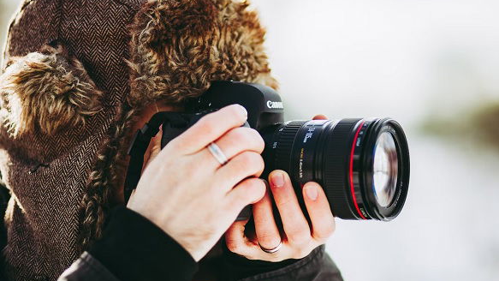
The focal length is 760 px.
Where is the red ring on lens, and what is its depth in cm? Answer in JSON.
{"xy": [352, 171], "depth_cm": 60.7}
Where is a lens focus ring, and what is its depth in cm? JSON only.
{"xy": [340, 169], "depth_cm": 61.2}
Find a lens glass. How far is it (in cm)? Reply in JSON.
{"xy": [384, 169], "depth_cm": 64.3}
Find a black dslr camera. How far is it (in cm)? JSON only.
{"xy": [302, 151], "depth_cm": 62.8}
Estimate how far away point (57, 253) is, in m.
0.650
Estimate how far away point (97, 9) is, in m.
0.649
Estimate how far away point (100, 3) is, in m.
0.651
